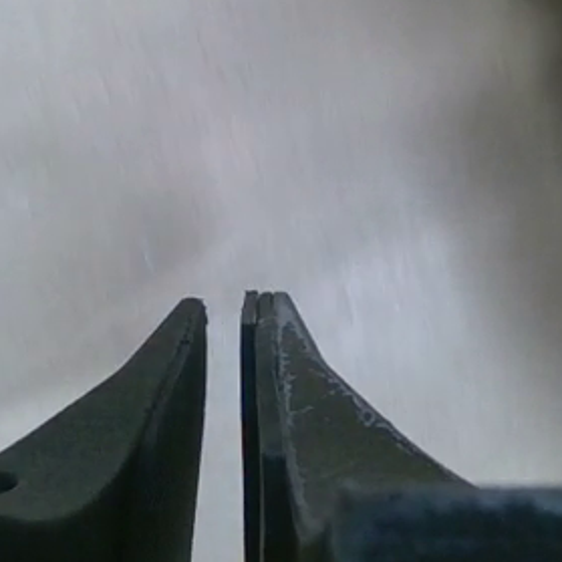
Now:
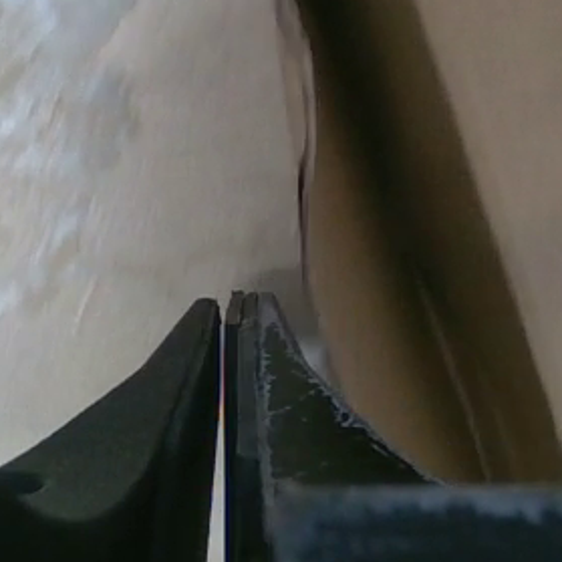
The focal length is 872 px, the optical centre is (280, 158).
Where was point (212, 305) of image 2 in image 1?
on the gripper
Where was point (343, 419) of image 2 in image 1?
on the gripper
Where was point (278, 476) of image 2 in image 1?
on the gripper
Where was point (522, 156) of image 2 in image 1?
out of view
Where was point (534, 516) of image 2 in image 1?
on the gripper
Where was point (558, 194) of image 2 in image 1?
out of view
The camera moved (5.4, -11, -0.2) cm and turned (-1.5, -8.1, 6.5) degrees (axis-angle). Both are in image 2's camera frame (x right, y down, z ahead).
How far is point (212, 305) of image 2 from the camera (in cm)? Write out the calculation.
In image 1: it moves with the camera, so can't triangulate
Estimated depth ≈ 14.0 cm
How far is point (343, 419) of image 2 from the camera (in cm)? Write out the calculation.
In image 1: it moves with the camera, so can't triangulate
Estimated depth ≈ 9.2 cm
